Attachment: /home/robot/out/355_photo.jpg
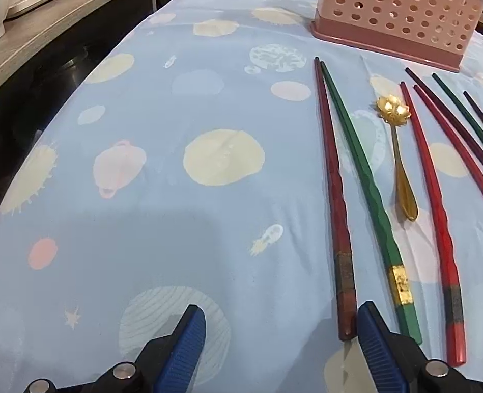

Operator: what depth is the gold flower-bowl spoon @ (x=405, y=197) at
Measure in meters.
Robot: From the lens, the gold flower-bowl spoon @ (x=405, y=197) is about 0.159 meters away.
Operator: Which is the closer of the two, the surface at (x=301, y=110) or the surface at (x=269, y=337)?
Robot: Checking the surface at (x=301, y=110) against the surface at (x=269, y=337), the one with less depth is the surface at (x=269, y=337).
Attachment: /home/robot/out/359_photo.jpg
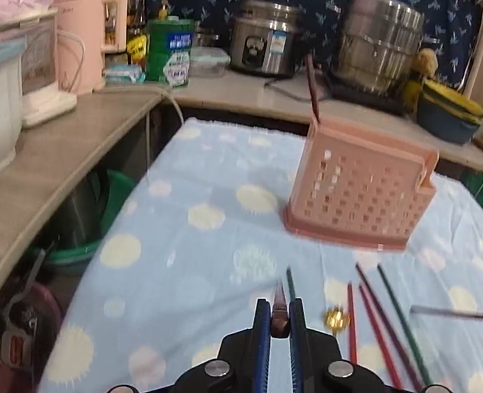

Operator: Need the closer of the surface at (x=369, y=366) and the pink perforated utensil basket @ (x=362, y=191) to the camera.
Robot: Measured from the camera, the closer of the surface at (x=369, y=366) and the pink perforated utensil basket @ (x=362, y=191) is the surface at (x=369, y=366).
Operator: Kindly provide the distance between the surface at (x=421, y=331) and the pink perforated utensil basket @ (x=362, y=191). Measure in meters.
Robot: A straight line from the surface at (x=421, y=331) to the pink perforated utensil basket @ (x=362, y=191) would be 0.183 meters long.
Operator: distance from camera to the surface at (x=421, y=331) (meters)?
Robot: The surface at (x=421, y=331) appears at a camera distance of 0.292 meters.
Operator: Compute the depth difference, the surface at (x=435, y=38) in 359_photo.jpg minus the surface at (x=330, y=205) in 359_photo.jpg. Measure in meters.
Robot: The additional distance from the camera to the surface at (x=435, y=38) in 359_photo.jpg, beyond the surface at (x=330, y=205) in 359_photo.jpg, is 0.630 meters.
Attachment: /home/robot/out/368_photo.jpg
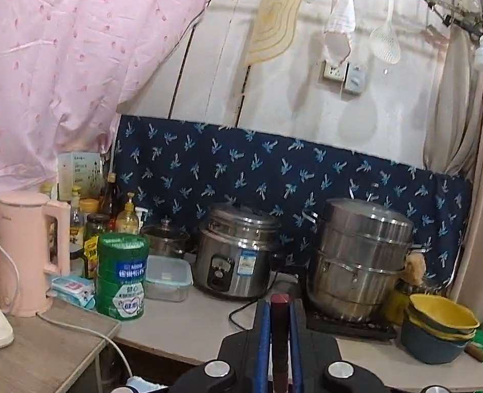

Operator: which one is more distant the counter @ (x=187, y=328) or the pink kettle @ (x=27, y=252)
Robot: Given the counter @ (x=187, y=328) and the pink kettle @ (x=27, y=252), the farther one from the lens is the counter.
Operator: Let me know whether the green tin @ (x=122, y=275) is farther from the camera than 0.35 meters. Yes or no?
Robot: yes
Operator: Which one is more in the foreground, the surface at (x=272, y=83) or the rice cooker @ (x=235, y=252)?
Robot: Measured from the camera, the closer of the surface at (x=272, y=83) and the rice cooker @ (x=235, y=252) is the rice cooker @ (x=235, y=252).
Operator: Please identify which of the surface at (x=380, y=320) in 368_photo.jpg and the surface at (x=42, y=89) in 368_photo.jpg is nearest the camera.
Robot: The nearer to the camera, of the surface at (x=380, y=320) in 368_photo.jpg and the surface at (x=42, y=89) in 368_photo.jpg, is the surface at (x=42, y=89) in 368_photo.jpg.
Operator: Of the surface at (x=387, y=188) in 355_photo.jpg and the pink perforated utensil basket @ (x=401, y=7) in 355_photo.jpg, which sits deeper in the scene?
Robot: Between the pink perforated utensil basket @ (x=401, y=7) in 355_photo.jpg and the surface at (x=387, y=188) in 355_photo.jpg, the one that lies farther from the camera is the pink perforated utensil basket @ (x=401, y=7) in 355_photo.jpg.
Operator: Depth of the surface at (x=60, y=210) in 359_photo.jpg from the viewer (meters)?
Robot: The estimated depth of the surface at (x=60, y=210) in 359_photo.jpg from the camera is 0.578 meters.
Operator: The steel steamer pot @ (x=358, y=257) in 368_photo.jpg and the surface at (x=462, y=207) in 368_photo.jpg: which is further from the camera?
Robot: Of the steel steamer pot @ (x=358, y=257) in 368_photo.jpg and the surface at (x=462, y=207) in 368_photo.jpg, the one farther from the camera is the surface at (x=462, y=207) in 368_photo.jpg.
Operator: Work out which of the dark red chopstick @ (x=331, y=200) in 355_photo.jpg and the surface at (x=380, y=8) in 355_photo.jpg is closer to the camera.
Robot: Looking at the dark red chopstick @ (x=331, y=200) in 355_photo.jpg and the surface at (x=380, y=8) in 355_photo.jpg, the camera sits closer to the dark red chopstick @ (x=331, y=200) in 355_photo.jpg.
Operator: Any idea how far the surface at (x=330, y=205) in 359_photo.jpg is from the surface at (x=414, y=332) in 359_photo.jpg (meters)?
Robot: The surface at (x=330, y=205) in 359_photo.jpg and the surface at (x=414, y=332) in 359_photo.jpg are 0.186 meters apart.
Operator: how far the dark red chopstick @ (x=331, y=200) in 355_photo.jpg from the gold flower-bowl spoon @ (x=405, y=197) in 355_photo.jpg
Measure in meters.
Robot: Between the dark red chopstick @ (x=331, y=200) in 355_photo.jpg and the gold flower-bowl spoon @ (x=405, y=197) in 355_photo.jpg, the distance is 0.044 meters.
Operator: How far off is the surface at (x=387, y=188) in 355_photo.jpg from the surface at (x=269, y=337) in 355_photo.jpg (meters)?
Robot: As the crow flies, the surface at (x=269, y=337) in 355_photo.jpg to the surface at (x=387, y=188) in 355_photo.jpg is 0.108 meters.
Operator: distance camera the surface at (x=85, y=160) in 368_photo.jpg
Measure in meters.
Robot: The distance between the lens and the surface at (x=85, y=160) in 368_photo.jpg is 1.052 meters.
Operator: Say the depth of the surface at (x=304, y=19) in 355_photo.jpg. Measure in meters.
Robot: The distance from the camera to the surface at (x=304, y=19) in 355_photo.jpg is 0.336 meters.
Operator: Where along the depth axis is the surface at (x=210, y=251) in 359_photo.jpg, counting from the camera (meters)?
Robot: The surface at (x=210, y=251) in 359_photo.jpg sits 0.360 meters from the camera.
